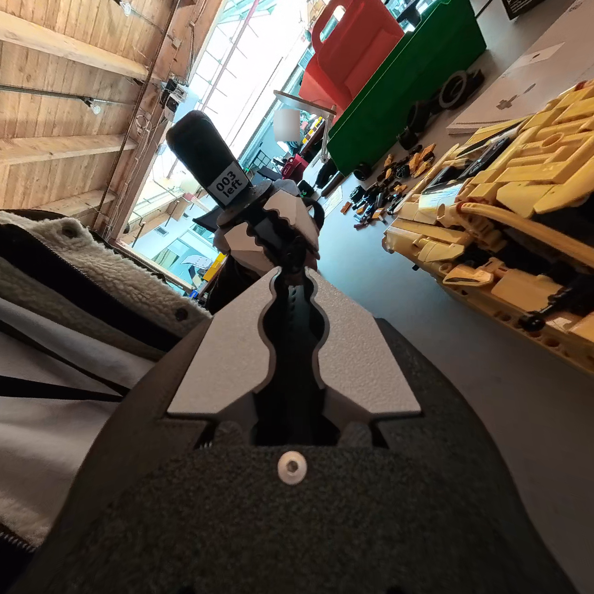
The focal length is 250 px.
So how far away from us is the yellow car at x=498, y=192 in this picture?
about 10.9 cm

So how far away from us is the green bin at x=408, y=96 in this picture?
about 44.4 cm

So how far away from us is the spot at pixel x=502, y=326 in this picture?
about 14.2 cm

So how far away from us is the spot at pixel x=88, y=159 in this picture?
about 396.6 cm

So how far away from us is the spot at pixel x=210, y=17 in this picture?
about 368.4 cm

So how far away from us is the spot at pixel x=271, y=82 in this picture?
about 495.1 cm

